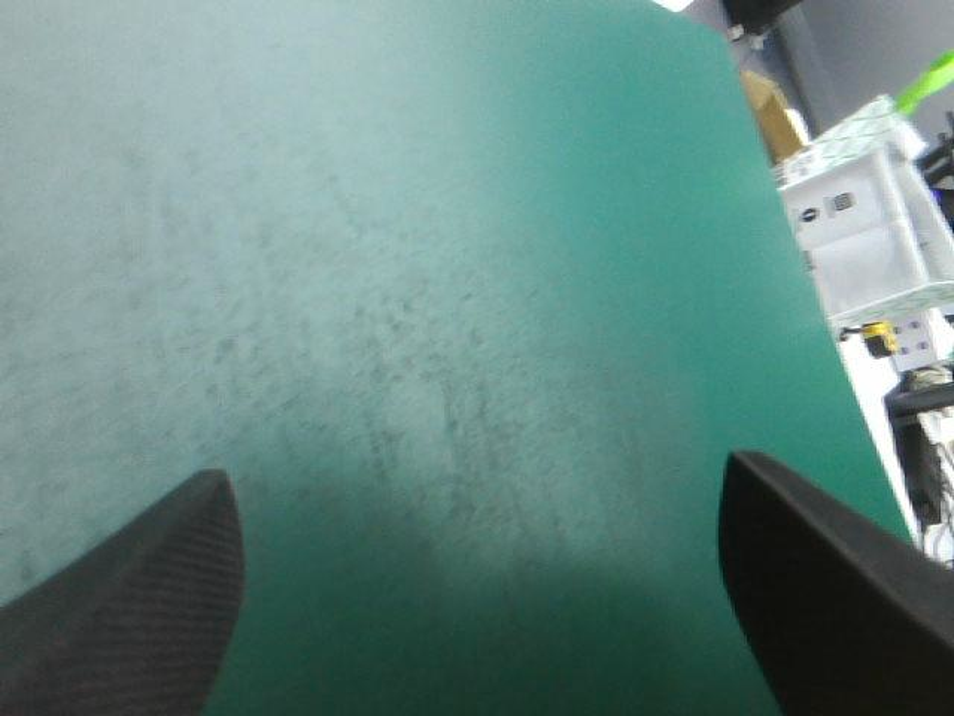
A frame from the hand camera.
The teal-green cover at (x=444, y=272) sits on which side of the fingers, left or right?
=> Left.
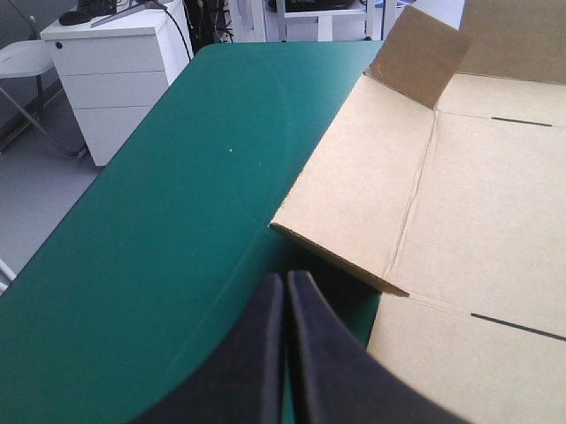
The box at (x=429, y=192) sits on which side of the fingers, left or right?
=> Right.
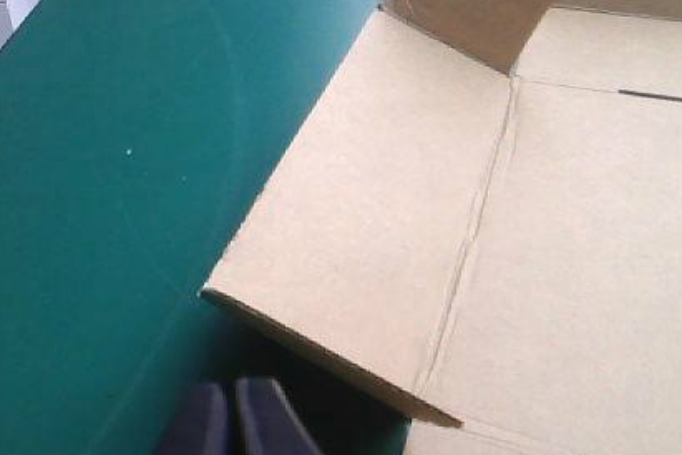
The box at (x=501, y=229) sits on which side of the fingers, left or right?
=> Right.
